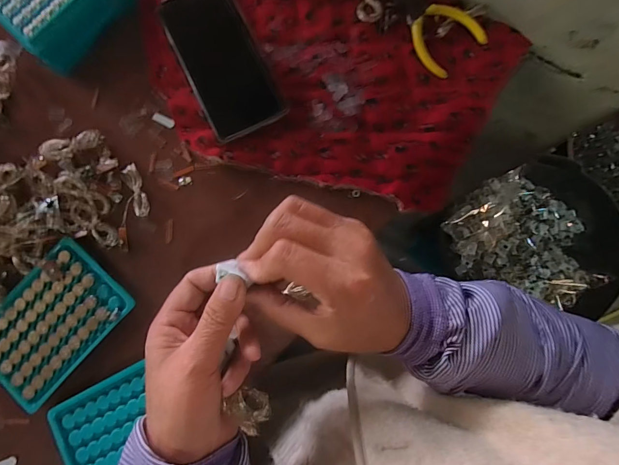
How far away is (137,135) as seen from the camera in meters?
0.352

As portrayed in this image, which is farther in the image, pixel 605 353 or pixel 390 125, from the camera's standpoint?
pixel 390 125

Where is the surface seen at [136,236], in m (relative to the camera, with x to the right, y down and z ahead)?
(-0.168, 0.004, 0.328)

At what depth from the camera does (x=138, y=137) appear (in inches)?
13.82

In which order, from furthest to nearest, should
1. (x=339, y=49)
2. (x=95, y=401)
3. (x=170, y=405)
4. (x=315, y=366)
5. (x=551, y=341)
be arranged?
(x=315, y=366)
(x=339, y=49)
(x=95, y=401)
(x=551, y=341)
(x=170, y=405)

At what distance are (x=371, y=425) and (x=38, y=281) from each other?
0.314 meters

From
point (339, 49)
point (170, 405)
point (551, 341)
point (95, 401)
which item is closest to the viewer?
point (170, 405)

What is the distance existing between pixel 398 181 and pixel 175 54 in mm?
256

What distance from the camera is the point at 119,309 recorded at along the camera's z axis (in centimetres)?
31.0

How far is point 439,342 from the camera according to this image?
24.7 cm

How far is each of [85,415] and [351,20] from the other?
1.493 feet

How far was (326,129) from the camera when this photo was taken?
345mm

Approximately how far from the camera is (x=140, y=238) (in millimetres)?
329

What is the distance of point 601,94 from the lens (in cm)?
37.1

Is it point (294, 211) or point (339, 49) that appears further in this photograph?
point (339, 49)

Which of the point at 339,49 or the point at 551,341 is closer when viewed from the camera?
the point at 551,341

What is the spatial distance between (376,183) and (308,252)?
157 mm

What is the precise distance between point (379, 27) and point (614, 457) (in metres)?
0.374

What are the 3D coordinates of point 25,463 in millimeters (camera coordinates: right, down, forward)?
(-259, 210, 300)

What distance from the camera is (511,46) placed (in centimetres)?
36.2

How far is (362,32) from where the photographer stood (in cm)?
36.2

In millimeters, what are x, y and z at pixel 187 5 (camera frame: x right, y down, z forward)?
(-124, -229, 348)

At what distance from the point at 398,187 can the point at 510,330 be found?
14.7 cm
